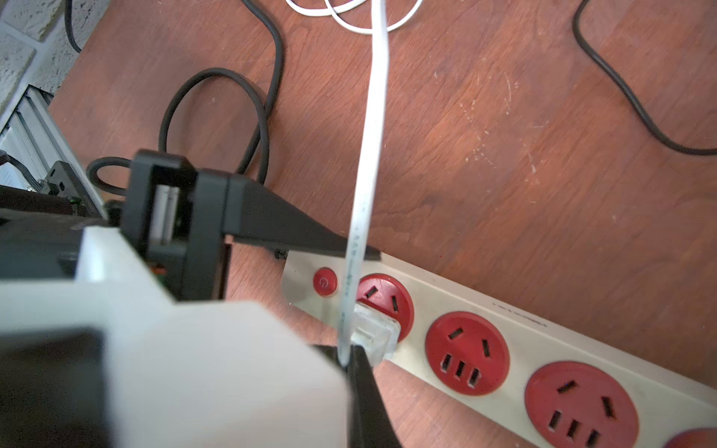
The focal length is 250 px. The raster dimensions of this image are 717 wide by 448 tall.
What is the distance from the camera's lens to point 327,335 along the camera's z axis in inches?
6.76

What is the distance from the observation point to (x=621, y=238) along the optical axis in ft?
0.425

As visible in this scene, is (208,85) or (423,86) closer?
(423,86)

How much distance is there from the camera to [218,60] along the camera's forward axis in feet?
0.832

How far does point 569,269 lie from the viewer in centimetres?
13.5

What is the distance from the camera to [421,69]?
181 millimetres

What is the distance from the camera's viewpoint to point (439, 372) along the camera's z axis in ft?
0.401

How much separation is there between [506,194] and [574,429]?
0.107 meters

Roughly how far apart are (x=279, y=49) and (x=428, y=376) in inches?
9.92

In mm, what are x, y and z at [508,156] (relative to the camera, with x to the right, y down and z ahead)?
(98, -36, 153)

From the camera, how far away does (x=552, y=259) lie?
0.452ft

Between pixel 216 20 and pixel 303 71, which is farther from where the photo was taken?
pixel 216 20

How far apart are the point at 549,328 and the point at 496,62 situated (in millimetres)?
151

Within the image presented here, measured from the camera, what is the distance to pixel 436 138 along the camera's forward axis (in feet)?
0.555

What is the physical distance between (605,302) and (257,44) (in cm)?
31.2

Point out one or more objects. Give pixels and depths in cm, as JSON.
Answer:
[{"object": "red button", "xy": [325, 282], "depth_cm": 14.8}]

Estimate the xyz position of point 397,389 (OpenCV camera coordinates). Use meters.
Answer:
(0.031, 0.096, 0.153)

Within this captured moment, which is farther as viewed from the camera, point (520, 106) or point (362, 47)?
point (362, 47)
